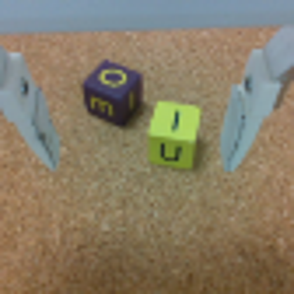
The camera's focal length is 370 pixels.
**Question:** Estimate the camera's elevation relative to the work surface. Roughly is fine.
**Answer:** 24 cm

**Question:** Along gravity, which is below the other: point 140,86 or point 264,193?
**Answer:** Point 264,193

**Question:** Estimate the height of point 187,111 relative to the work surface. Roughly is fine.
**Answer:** 3 cm

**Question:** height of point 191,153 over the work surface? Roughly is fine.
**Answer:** 2 cm

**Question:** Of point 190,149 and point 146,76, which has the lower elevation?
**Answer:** Point 146,76

